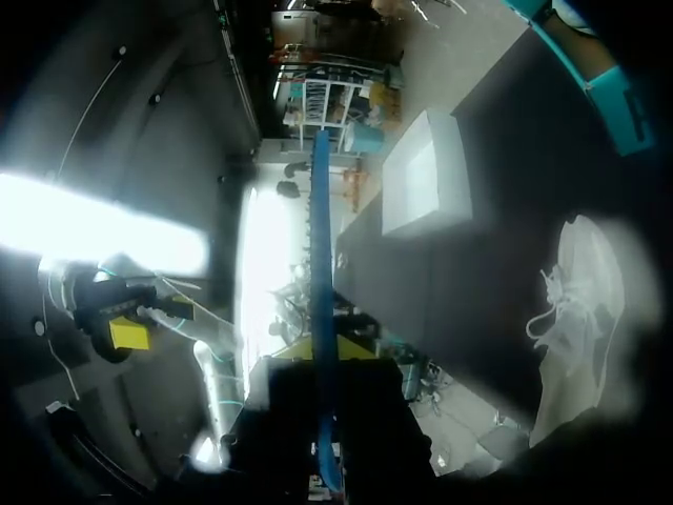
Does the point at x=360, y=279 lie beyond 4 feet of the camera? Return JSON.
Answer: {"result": true}
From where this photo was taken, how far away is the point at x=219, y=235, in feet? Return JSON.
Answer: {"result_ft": 14.0}
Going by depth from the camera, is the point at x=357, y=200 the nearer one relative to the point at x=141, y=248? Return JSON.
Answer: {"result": false}
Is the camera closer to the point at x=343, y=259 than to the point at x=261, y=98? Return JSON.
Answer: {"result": true}
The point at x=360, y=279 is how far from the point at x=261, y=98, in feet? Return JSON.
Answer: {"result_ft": 16.6}
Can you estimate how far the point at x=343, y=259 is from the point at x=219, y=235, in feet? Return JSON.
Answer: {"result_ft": 10.5}
